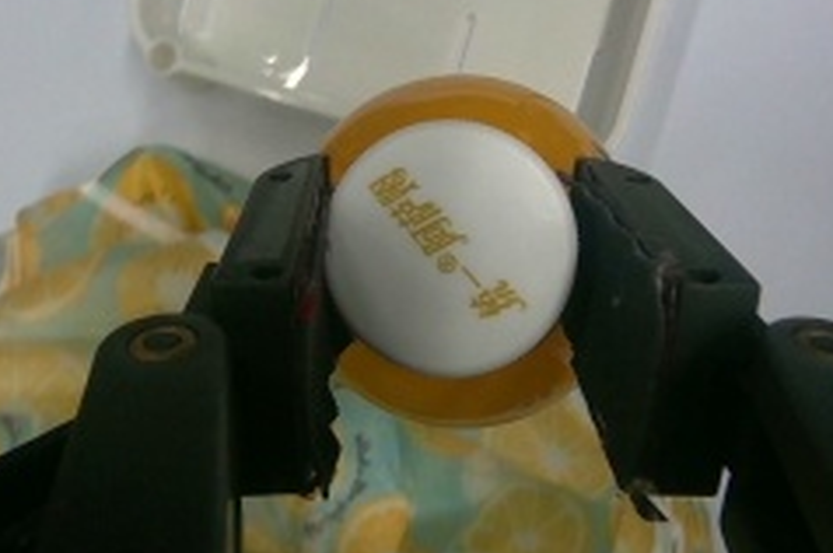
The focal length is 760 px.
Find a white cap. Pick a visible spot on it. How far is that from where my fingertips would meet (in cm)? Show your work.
Where the fingertips would meet: at (446, 247), depth ≈ 11.4 cm
White cap: at (449, 257), depth ≈ 9.2 cm
Ahead = object depth - fingertip depth = 9.2 - 11.4 = -2.2 cm
Right of the fingertips ≈ -0.1 cm
Down from the fingertips ≈ 0.0 cm
Straight-line distance = √(ahead² + right² + down²) = √((-2.2)² + (-0.1)² + 0.0²) = 2.2 cm
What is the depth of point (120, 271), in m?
0.26
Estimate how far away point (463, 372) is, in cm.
9.2
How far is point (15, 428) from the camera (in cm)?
27.7
